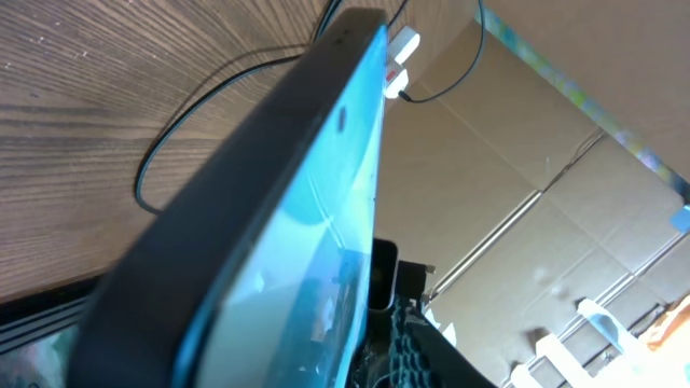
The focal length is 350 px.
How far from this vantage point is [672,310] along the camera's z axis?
2.849 ft

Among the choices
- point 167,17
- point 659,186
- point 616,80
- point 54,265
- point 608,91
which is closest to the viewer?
point 167,17

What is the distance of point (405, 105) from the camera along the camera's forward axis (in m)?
0.965

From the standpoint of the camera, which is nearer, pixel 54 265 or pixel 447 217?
pixel 54 265

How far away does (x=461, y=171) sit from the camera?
37.17 inches

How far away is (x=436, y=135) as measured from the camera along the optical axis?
0.952 meters

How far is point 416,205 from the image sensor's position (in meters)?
0.967

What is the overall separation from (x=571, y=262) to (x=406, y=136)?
1.788ft

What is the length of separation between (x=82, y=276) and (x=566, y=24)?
2.952ft

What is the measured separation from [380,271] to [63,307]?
33.5 centimetres

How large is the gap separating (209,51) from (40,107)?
0.372ft

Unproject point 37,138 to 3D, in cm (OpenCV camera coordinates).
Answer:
(-18.2, -3.3, 20.4)

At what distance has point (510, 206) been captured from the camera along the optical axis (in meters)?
0.927

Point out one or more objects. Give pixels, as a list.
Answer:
- screen (279, 216)

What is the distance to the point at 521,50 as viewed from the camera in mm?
888

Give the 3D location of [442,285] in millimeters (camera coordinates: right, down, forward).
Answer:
(267, 250, 966)

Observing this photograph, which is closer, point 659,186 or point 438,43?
point 438,43

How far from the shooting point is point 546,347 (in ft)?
3.036
